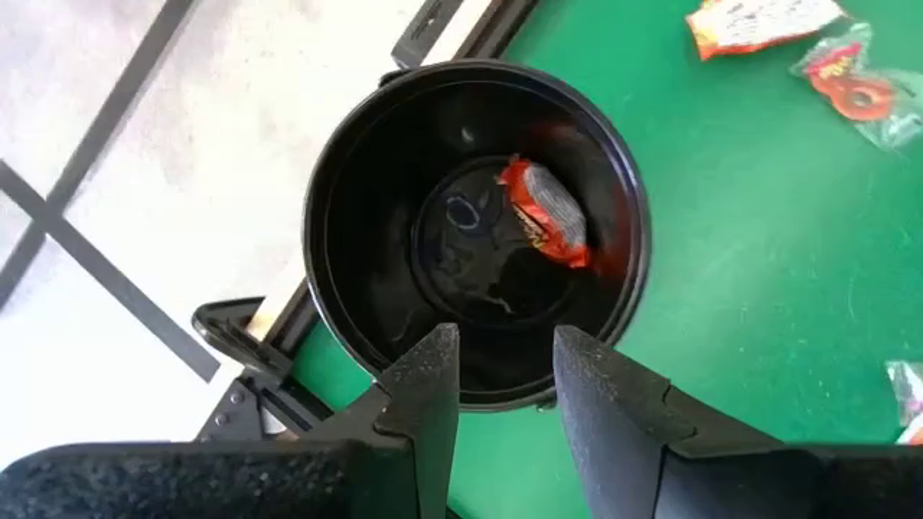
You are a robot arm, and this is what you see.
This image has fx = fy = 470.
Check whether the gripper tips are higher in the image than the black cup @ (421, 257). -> No.
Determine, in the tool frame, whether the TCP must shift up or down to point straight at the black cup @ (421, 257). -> It's down in the gripper's frame.
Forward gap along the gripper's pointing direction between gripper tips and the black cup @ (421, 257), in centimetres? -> About 19.9 cm, forward only.
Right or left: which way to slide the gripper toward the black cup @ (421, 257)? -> Should be left.
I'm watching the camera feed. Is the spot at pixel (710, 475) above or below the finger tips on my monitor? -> In the image, the spot at pixel (710, 475) is below the finger tips.
